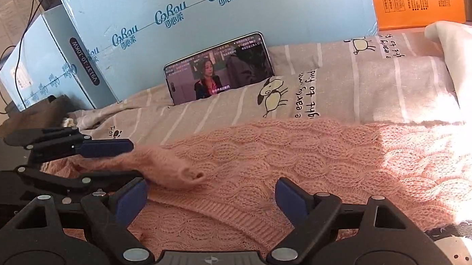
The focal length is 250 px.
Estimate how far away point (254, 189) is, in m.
0.17
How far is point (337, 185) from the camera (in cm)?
14.7
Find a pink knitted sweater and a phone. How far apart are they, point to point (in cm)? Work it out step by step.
Pink knitted sweater: at (211, 194), depth ≈ 18.9 cm
Phone: at (237, 63), depth ≈ 35.7 cm
Gap across the image ≈ 14.5 cm
Depth gap = 35.7 − 18.9 = 16.8 cm
Distance = √(gap across the image² + depth gap²) = √(14.5² + 16.8²) = 22.2 cm
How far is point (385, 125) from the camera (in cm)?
16.4
